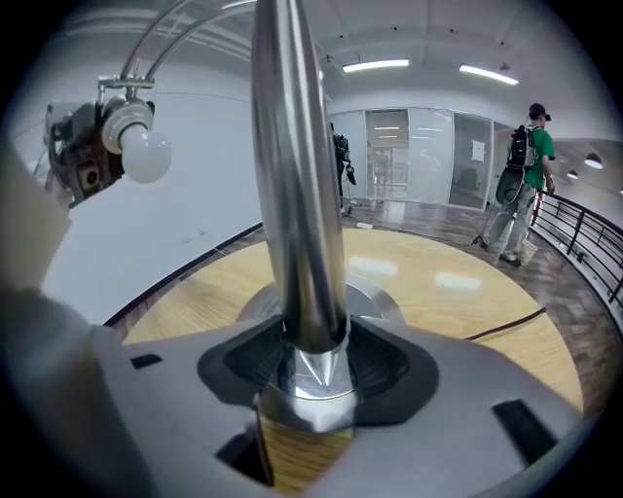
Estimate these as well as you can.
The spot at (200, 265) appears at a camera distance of 1.66 m.
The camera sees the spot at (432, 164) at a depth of 2.79 m.
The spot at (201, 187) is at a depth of 1.65 m.
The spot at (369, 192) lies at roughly 3.98 m from the camera.
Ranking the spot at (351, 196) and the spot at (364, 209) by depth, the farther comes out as the spot at (351, 196).
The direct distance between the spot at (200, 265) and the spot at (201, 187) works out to 1.05 m.
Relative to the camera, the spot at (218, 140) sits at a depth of 1.67 m.
